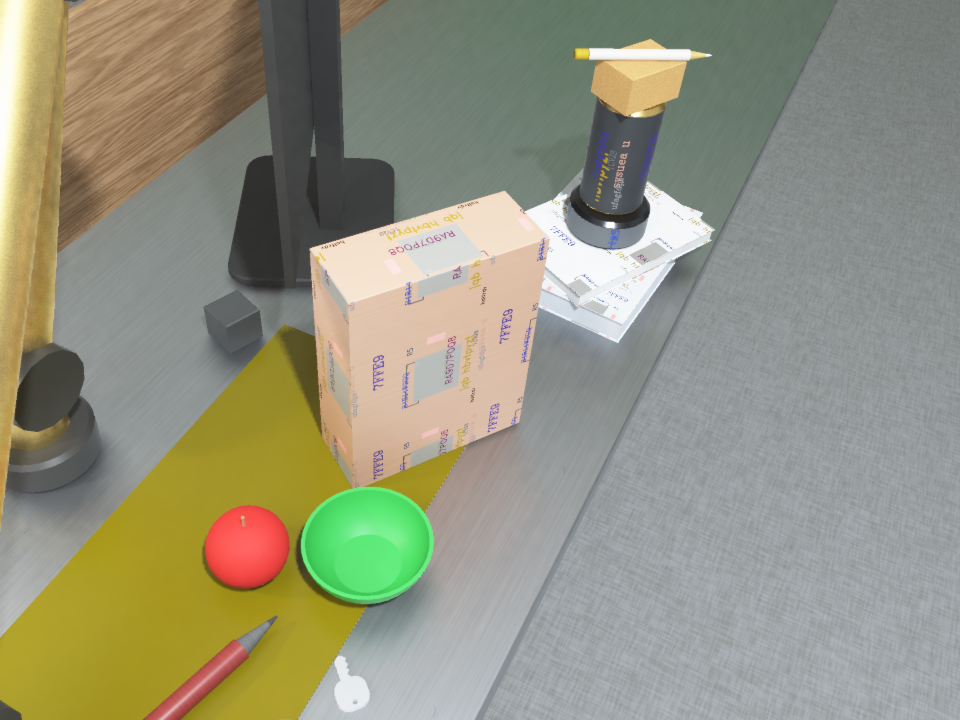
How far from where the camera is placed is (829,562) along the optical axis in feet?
5.40

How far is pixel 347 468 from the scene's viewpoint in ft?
2.59

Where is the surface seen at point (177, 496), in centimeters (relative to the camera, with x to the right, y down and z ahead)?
(-25.0, 11.3, 78.0)

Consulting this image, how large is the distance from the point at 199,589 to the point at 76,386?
18.8cm

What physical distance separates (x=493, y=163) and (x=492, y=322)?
458mm

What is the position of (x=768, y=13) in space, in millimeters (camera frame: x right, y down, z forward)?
(456, -547, 1490)

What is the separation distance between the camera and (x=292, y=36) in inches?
28.80

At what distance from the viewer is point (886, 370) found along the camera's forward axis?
1.99m

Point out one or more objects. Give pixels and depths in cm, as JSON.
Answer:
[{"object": "key", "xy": [349, 688], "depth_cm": 67.6}]

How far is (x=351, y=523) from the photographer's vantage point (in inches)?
29.98

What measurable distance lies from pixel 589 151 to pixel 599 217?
6.8cm

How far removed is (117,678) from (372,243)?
1.179ft

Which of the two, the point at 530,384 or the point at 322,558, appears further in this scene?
the point at 530,384

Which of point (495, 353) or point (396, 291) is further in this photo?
point (495, 353)

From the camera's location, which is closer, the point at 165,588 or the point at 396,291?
the point at 396,291

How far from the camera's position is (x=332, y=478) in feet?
2.64

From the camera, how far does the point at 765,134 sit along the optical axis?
4.074 ft

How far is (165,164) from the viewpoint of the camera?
4.450 ft
